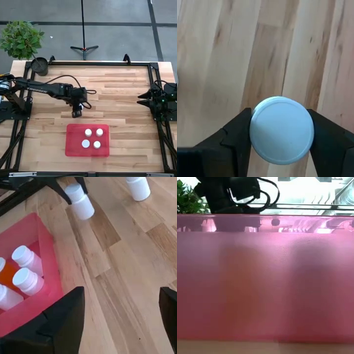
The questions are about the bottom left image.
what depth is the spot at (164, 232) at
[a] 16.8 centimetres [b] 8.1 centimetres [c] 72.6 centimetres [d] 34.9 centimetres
d
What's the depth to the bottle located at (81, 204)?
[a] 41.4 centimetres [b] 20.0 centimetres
a
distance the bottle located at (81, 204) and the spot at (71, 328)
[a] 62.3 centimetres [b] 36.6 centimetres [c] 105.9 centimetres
b
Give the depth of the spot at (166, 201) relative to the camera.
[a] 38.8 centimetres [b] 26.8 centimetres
a
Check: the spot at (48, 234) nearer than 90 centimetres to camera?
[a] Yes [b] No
a
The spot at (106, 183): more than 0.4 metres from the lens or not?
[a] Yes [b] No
a
